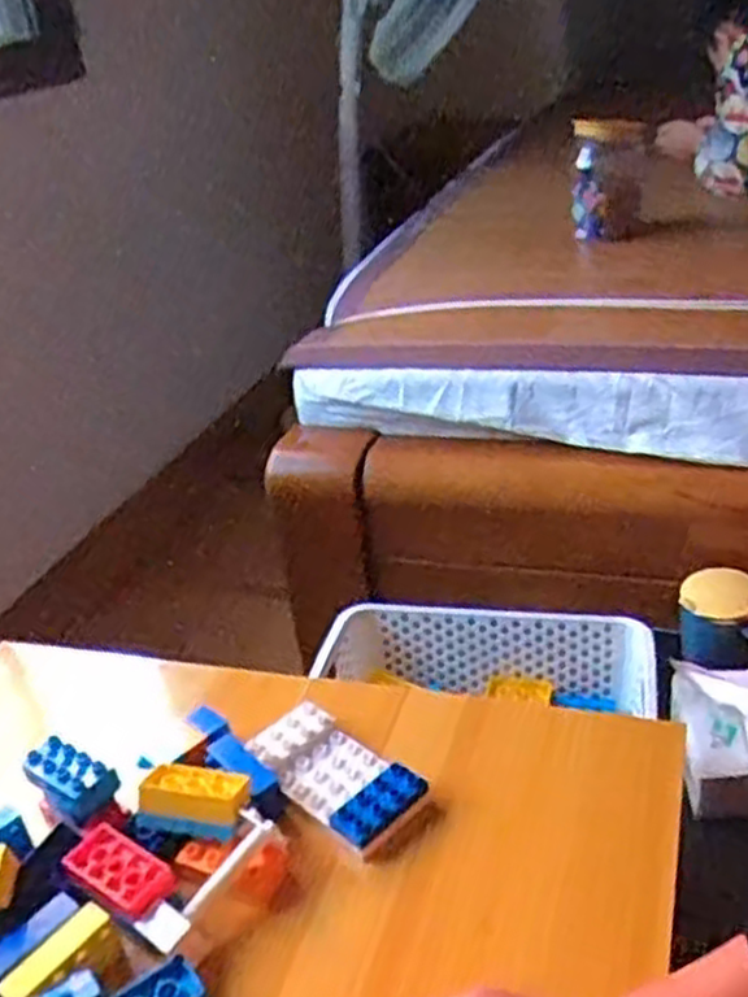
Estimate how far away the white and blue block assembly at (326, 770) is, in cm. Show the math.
Edge pixels: (271, 723), (402, 826)
Actual span ~ 11.5 cm
Span in pixels = sqrt((402 - 271)**2 + (826 - 723)**2) = 167 px
Focal length ~ 960 px
Distance = focal length * actual span / span in pixels = 960 * 11.5 / 167 = 66.1 cm
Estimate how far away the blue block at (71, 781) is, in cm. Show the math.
Edge pixels: (32, 748), (98, 813)
Actual span ~ 6.1 cm
Span in pixels = sqrt((98 - 32)**2 + (813 - 748)**2) = 93 px
Distance = focal length * actual span / span in pixels = 960 * 6.1 / 93 = 63.0 cm
